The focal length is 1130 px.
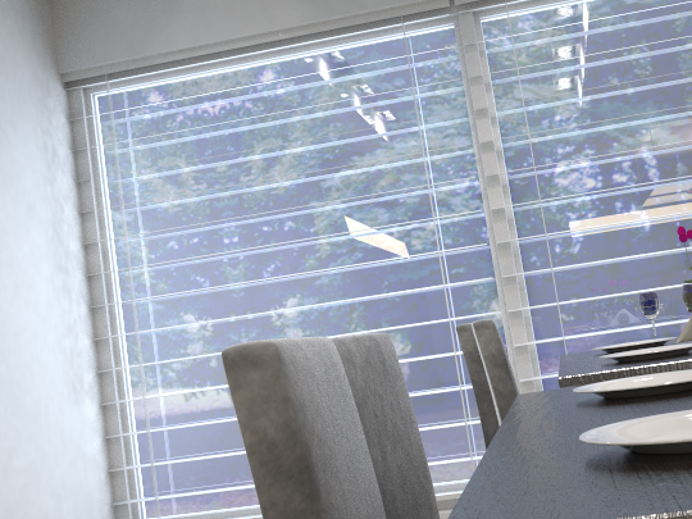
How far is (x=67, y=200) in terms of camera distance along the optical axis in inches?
192

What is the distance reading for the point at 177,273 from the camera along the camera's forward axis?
197 inches

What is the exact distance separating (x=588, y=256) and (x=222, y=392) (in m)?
1.66

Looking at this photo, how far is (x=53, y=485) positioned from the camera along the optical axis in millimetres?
4373

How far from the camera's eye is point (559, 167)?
4703 millimetres

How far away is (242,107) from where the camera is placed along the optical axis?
16.3ft

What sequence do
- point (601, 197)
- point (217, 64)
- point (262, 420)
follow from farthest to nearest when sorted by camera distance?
point (217, 64) > point (601, 197) > point (262, 420)

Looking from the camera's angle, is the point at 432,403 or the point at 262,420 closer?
the point at 262,420

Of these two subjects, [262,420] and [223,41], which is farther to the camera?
[223,41]

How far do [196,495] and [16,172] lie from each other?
5.18 feet

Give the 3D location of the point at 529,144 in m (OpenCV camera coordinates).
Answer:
(0.77, -0.48, 4.73)

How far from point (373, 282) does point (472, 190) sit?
0.57 m

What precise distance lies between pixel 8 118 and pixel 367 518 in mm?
3816

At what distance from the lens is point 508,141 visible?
475cm

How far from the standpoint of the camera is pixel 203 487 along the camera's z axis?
4.92m

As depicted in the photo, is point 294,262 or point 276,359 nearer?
point 276,359

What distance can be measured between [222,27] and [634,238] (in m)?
1.95

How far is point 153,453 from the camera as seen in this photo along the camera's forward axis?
4.88 metres

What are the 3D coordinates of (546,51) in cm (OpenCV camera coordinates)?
(84, -87, 473)

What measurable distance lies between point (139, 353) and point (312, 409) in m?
4.28

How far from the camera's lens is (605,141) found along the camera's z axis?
467 cm

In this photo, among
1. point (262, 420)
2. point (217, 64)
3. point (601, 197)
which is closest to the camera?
point (262, 420)

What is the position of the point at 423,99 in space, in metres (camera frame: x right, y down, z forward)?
(0.33, -0.69, 4.82)
